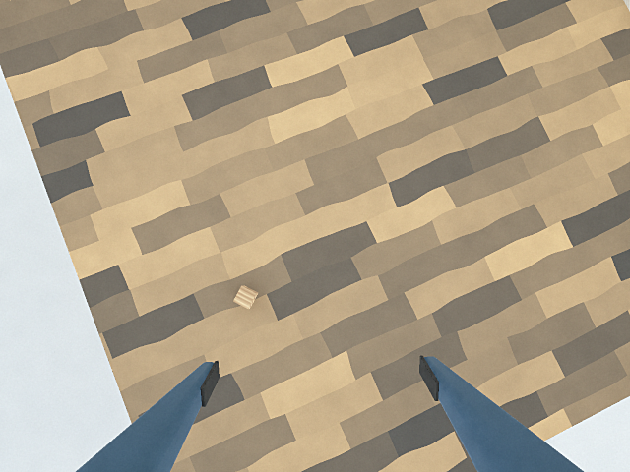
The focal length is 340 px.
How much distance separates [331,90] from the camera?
472 mm

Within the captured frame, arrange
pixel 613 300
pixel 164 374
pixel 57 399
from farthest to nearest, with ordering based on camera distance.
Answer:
pixel 57 399 > pixel 613 300 > pixel 164 374

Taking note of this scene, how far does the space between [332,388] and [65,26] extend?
604 mm

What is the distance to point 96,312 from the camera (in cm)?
42.2

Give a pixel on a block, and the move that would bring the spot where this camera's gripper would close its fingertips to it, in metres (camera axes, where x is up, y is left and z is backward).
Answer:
(245, 297), offset (-0.013, 0.087, -0.253)

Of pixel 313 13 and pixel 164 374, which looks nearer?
pixel 164 374

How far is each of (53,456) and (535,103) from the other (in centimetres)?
162.6

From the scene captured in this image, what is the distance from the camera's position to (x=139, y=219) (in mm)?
438

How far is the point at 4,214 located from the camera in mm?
1203

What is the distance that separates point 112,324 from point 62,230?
0.137m

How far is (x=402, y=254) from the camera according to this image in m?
0.450

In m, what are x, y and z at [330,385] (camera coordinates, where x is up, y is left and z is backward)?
(-0.189, -0.019, -0.426)

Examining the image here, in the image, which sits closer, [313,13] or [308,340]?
[308,340]

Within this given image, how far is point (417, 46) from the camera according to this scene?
1.598 ft

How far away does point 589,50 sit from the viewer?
1.642 ft

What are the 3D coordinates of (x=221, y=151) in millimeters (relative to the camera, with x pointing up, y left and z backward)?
(113, 125, -454)

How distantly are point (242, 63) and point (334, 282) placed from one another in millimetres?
327

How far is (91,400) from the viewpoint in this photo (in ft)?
3.759
